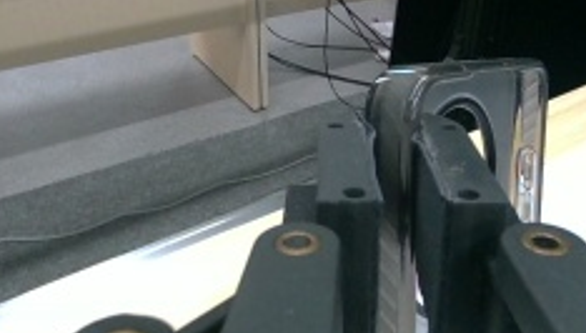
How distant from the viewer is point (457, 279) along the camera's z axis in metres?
0.079

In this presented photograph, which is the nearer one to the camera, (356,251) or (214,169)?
(356,251)

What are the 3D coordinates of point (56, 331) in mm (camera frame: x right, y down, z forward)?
(-162, 113, 402)

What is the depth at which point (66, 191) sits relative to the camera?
155.1cm

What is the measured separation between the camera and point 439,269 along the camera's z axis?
80mm

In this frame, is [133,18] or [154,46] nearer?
[133,18]

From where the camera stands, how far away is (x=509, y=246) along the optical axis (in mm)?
70

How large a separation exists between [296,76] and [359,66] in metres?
0.255

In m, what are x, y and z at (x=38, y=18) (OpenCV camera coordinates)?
(-0.639, -0.376, 1.406)

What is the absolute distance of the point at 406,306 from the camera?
9.7 centimetres

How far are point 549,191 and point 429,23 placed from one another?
116.7 cm

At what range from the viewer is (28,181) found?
62.62 inches

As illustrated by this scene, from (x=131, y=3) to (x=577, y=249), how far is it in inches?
61.40

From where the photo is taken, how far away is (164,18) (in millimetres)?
1550

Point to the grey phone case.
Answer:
(464,101)

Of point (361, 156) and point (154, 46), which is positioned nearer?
point (361, 156)

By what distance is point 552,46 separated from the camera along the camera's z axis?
131.2 centimetres

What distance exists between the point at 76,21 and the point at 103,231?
0.551 m
